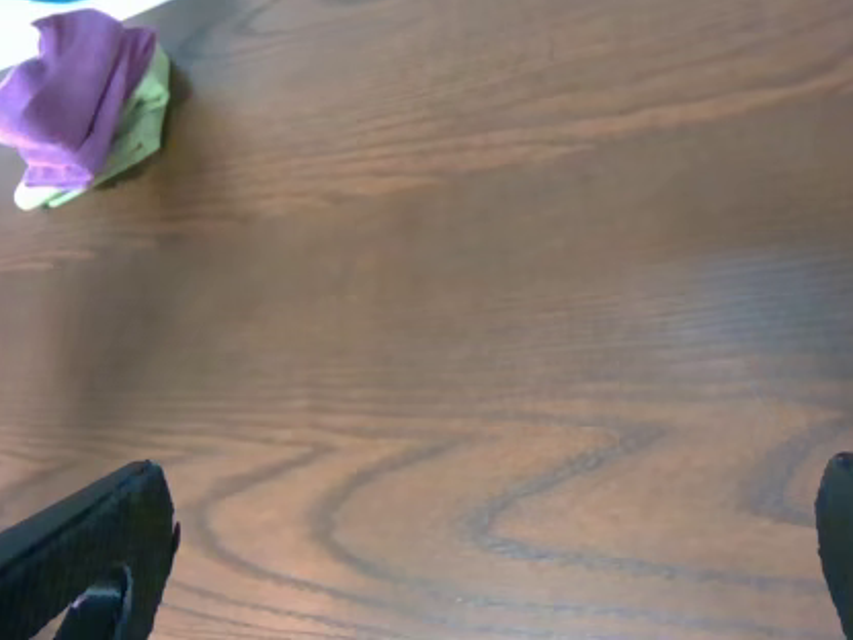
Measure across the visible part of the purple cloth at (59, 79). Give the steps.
Physical span ≈ 14.5 cm
Edge pixels: (25, 159), (90, 11)
Span in pixels = √((90 - 25)² + (159 - 11)²) = 162 px
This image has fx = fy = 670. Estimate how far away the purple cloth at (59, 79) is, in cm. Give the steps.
Distance = focal length · physical span / span in pixels = 670 · 14.5 / 162 = 60.0 cm
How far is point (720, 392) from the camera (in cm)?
31.7
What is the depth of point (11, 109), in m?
0.58
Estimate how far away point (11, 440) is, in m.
0.52
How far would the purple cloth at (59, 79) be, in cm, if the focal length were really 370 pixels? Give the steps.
Distance = focal length · physical span / span in pixels = 370 · 14.5 / 162 = 33.1 cm
